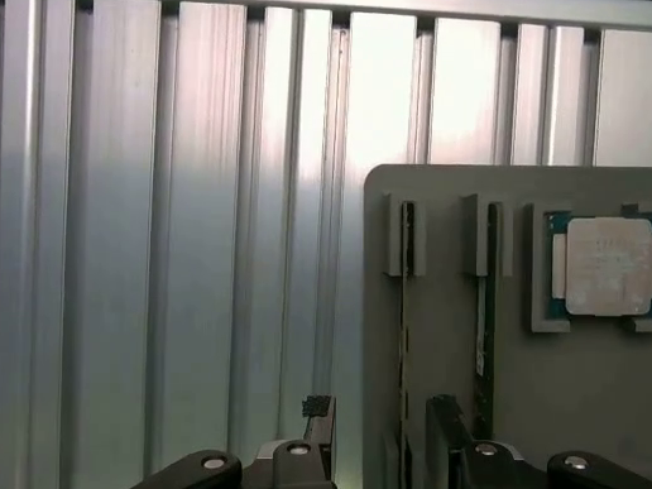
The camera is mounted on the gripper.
How far does the camera sit from point 566,46 in centimetres? Number only. 23.2
How far into the scene is point 273,411, counting from the camera in centimetres? Number only. 23.5
If I'm looking through this camera, how far away is point 439,172 in centimetres? Number only. 22.7
So how far away from us is point 120,365 in this picture in centimetres? Number only. 23.8
Tell me the distance from the viewpoint to point 306,485. (Unit: centimetres) Number only. 9.0
